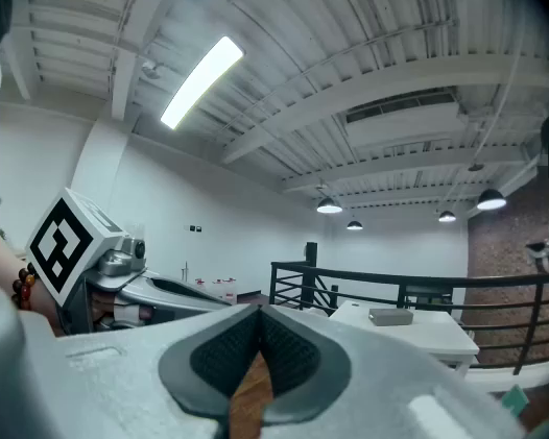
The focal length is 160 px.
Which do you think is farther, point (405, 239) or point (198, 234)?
point (405, 239)

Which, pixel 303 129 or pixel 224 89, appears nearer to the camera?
pixel 224 89

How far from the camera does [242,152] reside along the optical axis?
2.494 m

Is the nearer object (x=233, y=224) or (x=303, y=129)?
(x=303, y=129)

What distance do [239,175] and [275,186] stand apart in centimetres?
110.9

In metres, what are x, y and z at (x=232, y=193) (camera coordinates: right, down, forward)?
(-0.833, -0.523, 3.045)

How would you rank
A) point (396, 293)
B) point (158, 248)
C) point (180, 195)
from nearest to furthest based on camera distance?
point (158, 248) → point (180, 195) → point (396, 293)

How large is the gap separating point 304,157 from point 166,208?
8.951ft

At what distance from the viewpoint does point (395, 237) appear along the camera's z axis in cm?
457.0

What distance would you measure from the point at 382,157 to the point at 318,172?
4.604 ft

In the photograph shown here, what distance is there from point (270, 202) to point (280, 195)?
436 millimetres

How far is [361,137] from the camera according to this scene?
1.888m

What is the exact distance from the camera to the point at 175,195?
2235mm

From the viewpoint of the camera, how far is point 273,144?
279.7 centimetres

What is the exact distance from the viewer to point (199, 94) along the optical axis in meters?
1.072

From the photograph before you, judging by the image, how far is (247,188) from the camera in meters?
3.352

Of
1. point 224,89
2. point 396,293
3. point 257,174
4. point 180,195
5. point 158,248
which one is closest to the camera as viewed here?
point 224,89

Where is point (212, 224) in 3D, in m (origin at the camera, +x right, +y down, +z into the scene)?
(-1.109, 0.088, 2.691)

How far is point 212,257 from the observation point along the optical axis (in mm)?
2636

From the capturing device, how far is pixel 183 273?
2.218 metres

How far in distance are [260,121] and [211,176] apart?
129.1cm

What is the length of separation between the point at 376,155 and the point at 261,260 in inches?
128.46

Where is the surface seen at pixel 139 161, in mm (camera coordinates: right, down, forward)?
(-1979, -902, 1811)
